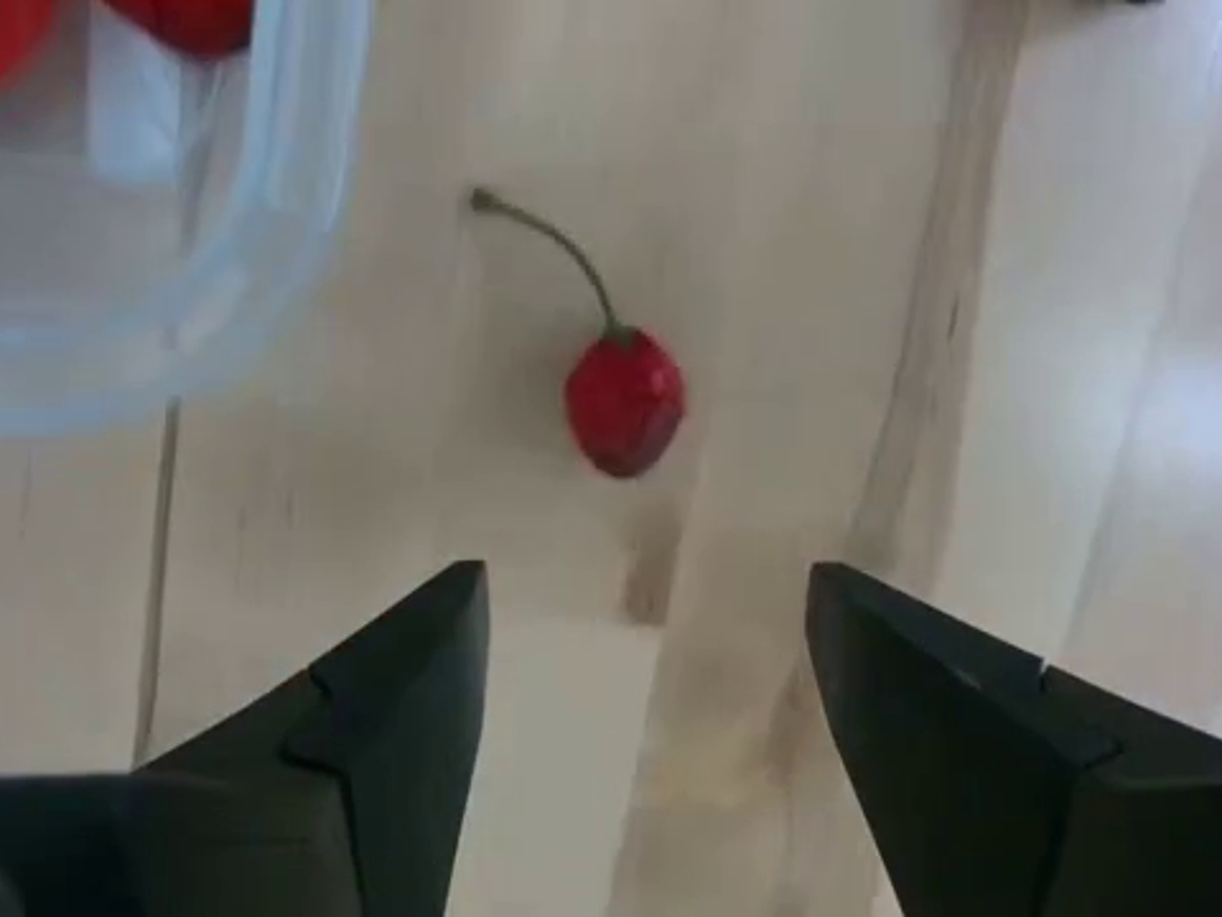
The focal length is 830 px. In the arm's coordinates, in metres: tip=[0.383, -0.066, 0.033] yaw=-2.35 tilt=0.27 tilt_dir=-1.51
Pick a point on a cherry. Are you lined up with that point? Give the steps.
Cherry: pixel (619, 401)
Going straight down, the gripper lands at: (613, 535)
Error right in the image ~ -0.001 m
Error up in the image ~ 0.023 m
Image right, in the arm's axes = (cos(yaw), sin(yaw)) = (cos(-2.35), sin(-2.35)) = (-0.703, -0.711)
Image up, in the arm's axes = (-sin(yaw), cos(yaw)) = (0.711, -0.703)
Move = error right * image right + error up * image up = -0.001 * (-0.703, -0.711) + 0.023 * (0.711, -0.703) = (0.017, -0.015) m
Goal = tip + move = (0.383, -0.066) + (0.017, -0.015) = (0.400, -0.081) m
Length of the move = sqrt(0.017**2 + (-0.015)**2) = 0.023 m
Lined up (within 0.02 m)? 0.023 >= 0.02, so no
